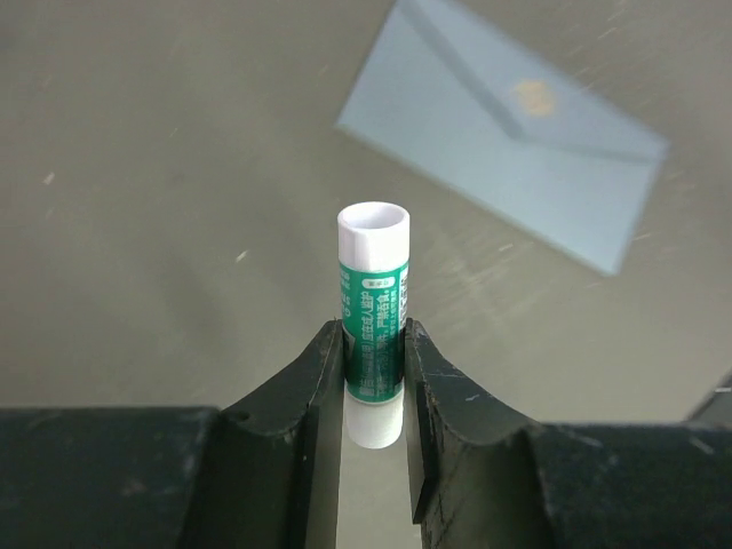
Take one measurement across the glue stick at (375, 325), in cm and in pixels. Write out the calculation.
Real size ≈ 1.7 cm
Opposite edges: (343, 325), (404, 325)
Apparent size = 404 - 343 = 61 px
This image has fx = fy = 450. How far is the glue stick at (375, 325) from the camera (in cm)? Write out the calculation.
Distance from the camera = focal length * real size / apparent size = 450 * 1.7 / 61 = 12.5 cm
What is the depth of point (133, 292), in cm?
24.4
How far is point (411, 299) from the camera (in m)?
0.282
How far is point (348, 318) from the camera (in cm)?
12.5
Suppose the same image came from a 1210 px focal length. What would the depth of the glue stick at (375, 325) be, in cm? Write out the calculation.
Distance from the camera = focal length * real size / apparent size = 1210 * 1.7 / 61 = 33.7 cm
